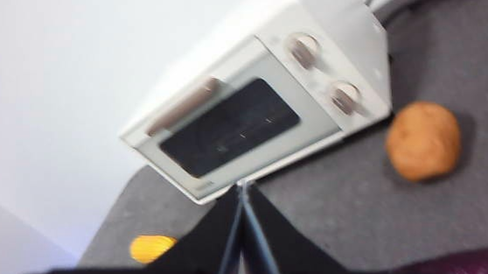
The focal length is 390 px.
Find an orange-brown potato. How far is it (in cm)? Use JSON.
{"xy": [423, 143], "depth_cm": 36.5}
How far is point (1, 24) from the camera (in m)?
1.00
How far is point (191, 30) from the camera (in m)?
0.90
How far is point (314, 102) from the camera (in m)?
0.48
